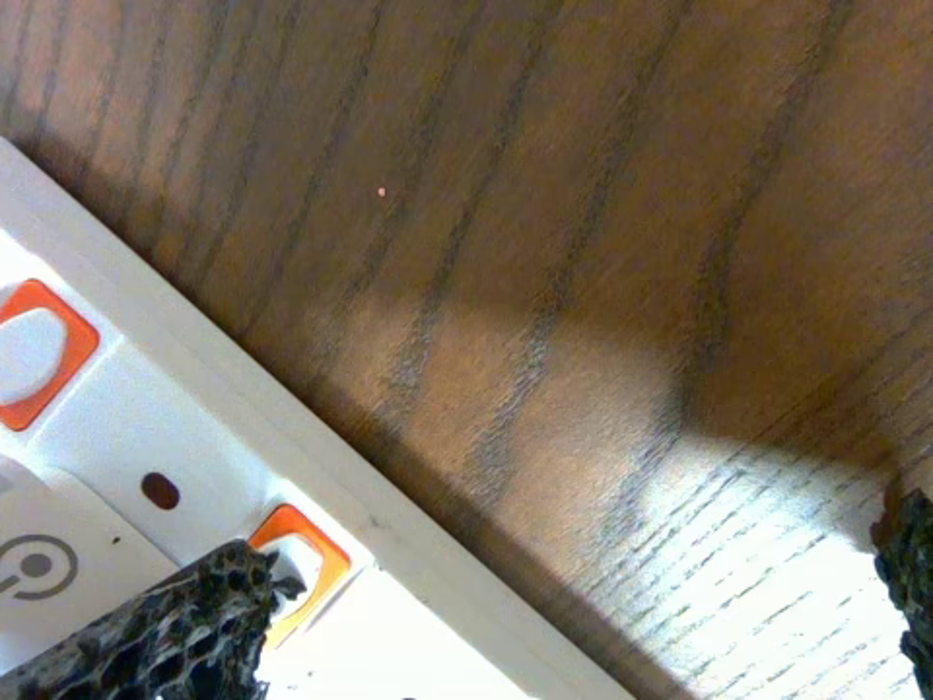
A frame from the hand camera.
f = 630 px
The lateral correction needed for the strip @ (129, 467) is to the left.
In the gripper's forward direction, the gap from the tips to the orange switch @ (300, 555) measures 0.6cm.
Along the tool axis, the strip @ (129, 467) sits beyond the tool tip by 1.1cm.
